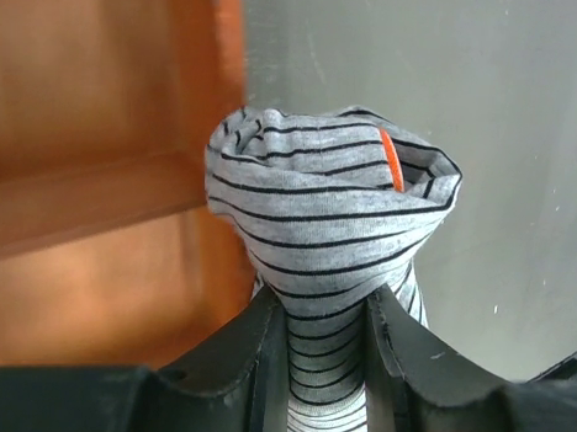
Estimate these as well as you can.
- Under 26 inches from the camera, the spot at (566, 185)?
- Yes.
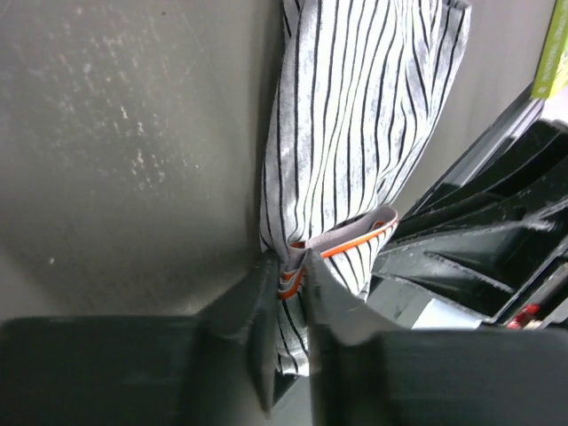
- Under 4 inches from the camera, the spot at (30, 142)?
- Yes.
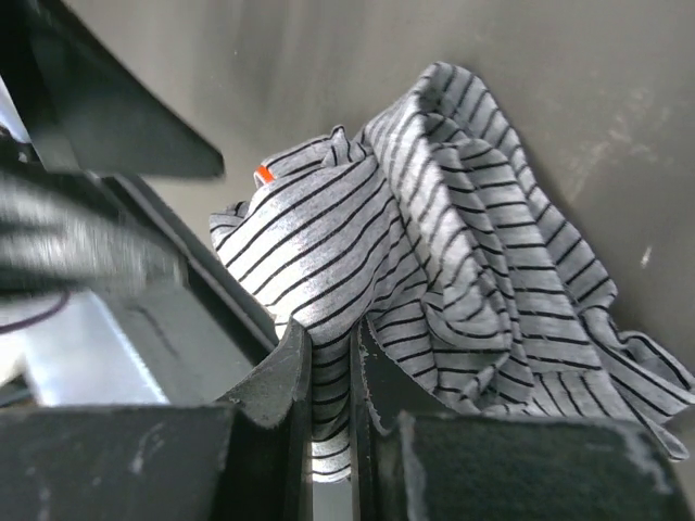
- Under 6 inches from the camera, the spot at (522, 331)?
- Yes.
